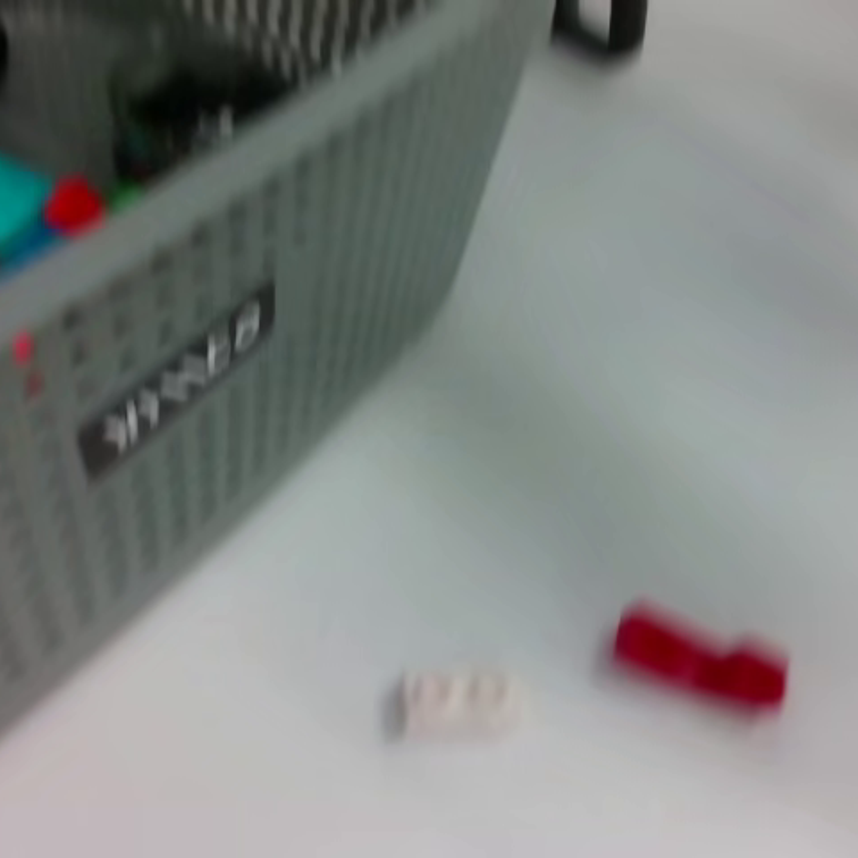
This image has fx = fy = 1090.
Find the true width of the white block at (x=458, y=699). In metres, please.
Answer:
Around 0.018 m.
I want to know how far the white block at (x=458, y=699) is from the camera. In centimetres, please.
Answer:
Around 29.4 cm.
